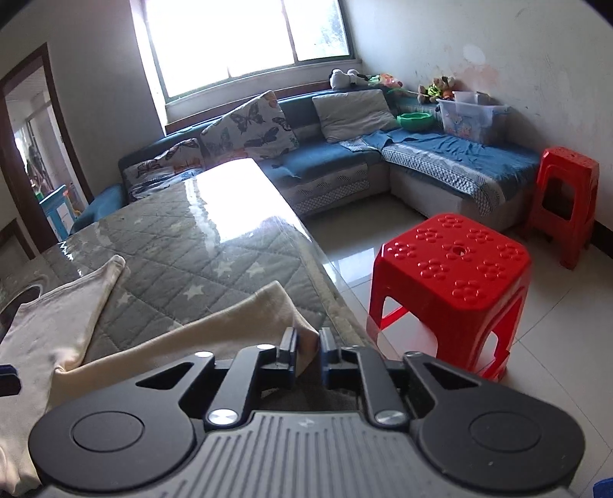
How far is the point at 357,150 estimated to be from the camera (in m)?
1.599

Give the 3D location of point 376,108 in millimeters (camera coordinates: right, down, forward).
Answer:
(533, -1226, 1926)

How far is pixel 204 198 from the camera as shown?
1.516 feet

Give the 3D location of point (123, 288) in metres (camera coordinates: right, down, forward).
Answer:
(-0.216, 0.027, 0.284)

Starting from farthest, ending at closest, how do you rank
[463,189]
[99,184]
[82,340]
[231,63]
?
[231,63]
[99,184]
[463,189]
[82,340]

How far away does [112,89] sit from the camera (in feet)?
4.789

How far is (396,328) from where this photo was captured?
3.027ft

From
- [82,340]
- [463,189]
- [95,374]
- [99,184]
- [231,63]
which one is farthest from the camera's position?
[231,63]

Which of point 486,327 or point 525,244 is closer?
point 486,327

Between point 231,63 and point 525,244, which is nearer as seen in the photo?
point 525,244

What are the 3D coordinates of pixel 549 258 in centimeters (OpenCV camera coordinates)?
(121.2, -3.9, 103.5)

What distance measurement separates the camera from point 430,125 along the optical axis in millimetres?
1665

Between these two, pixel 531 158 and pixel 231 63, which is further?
pixel 231 63

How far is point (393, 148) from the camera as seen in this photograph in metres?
1.510

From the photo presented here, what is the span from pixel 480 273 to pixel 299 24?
10.135 feet

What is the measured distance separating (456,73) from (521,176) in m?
1.062

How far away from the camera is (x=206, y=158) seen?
1838 mm

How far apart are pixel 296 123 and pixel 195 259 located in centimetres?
197.9

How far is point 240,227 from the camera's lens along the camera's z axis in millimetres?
338

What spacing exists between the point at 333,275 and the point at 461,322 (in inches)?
12.54

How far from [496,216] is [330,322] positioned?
4.256 ft

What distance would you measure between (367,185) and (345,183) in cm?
14.4

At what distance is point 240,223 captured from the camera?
0.349 metres
